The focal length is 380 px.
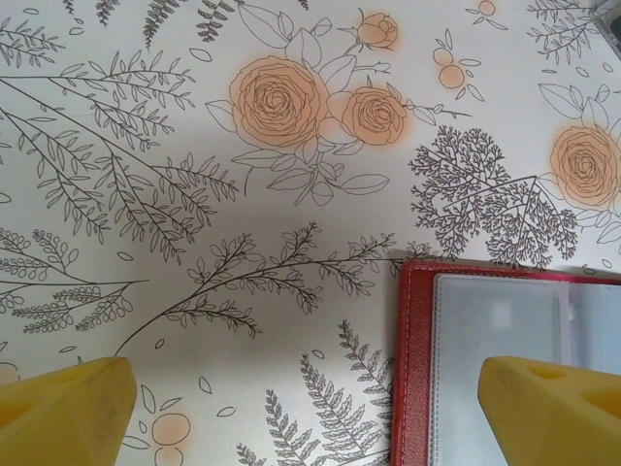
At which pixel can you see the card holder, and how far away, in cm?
[416, 369], 14.5 cm

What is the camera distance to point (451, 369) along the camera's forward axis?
146mm

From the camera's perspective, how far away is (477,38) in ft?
0.577

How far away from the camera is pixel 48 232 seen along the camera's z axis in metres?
0.133

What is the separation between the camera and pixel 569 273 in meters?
0.169

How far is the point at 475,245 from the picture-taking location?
6.38 inches

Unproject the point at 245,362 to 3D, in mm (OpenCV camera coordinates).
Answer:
(-25, 48, 139)

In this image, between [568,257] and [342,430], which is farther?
[568,257]

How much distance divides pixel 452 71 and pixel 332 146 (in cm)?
6.9

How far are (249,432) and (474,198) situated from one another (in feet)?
0.431

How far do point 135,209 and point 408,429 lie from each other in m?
0.131

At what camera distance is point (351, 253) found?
0.152 meters

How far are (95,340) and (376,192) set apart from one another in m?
0.119

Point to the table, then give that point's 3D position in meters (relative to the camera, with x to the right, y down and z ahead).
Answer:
[147, 146], at (-0.063, -0.033, 0.143)

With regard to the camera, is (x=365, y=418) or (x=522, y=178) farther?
(x=522, y=178)

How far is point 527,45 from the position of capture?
7.10 inches

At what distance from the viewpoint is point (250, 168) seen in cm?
14.9

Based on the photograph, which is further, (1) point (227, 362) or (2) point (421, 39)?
(2) point (421, 39)

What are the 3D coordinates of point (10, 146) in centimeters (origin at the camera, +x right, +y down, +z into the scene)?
(-10.9, -3.1, 13.4)
